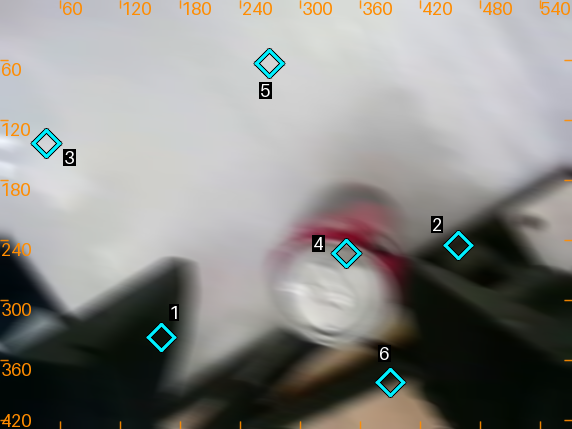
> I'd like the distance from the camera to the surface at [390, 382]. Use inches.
Approximately 11.7 inches
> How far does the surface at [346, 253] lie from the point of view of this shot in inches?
Approximately 7.0 inches
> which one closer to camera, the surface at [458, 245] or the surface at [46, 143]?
The surface at [458, 245]
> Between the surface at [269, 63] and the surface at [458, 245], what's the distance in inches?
Approximately 7.1 inches
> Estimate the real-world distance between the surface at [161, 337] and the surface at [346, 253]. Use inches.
Approximately 4.4 inches
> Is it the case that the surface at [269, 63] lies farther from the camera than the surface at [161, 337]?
Yes
